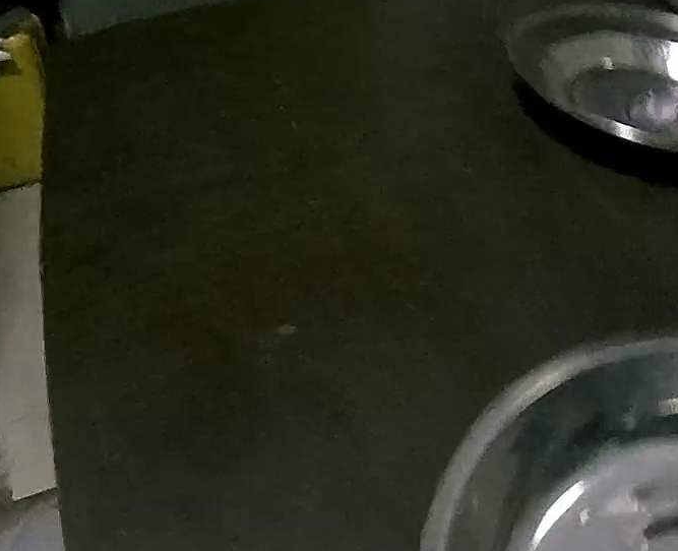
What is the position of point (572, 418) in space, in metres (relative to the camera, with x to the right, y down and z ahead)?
(0.060, 0.036, 0.185)

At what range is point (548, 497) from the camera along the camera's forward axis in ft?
0.595

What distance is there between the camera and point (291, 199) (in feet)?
0.998

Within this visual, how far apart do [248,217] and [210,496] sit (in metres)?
0.125

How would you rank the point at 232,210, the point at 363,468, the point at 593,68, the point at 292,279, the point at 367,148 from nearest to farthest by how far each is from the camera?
the point at 363,468 → the point at 292,279 → the point at 232,210 → the point at 367,148 → the point at 593,68

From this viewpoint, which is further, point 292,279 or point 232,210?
point 232,210

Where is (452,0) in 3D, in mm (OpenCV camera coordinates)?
(66, -177, 455)

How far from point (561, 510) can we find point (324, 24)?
0.333 m

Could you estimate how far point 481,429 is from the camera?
0.176 metres

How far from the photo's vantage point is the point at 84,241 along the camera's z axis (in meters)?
0.295

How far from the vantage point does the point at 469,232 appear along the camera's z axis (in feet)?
0.932

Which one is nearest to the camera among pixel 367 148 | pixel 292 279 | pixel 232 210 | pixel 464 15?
pixel 292 279

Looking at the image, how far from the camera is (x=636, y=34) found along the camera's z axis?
0.381m

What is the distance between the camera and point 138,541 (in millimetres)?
196

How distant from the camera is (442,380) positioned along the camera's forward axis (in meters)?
0.231

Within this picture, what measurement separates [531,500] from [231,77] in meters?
0.283

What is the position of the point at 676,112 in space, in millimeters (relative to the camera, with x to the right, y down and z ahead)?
(166, -89, 351)

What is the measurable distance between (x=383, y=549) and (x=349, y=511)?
0.015 metres

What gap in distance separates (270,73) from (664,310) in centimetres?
23.5

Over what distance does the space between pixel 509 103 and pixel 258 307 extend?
175 millimetres

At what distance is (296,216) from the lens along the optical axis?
0.296 m

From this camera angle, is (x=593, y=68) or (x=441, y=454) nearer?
(x=441, y=454)

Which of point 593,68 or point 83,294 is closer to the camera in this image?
point 83,294
